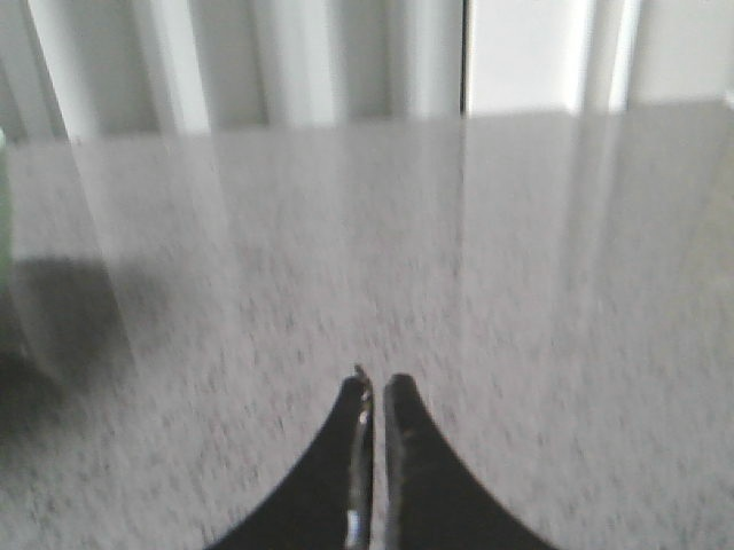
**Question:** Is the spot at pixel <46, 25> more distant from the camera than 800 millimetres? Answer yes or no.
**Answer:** No

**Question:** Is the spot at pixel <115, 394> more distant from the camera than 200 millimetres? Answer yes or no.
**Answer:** Yes

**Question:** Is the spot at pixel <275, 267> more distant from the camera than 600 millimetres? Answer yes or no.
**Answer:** No

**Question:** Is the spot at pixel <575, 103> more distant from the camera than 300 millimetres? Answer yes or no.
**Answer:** Yes

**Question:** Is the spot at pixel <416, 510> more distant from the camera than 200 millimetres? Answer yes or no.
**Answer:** No

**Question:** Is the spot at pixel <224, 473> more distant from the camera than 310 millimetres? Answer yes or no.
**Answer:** No

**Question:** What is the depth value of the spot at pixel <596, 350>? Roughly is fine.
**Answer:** 257 millimetres

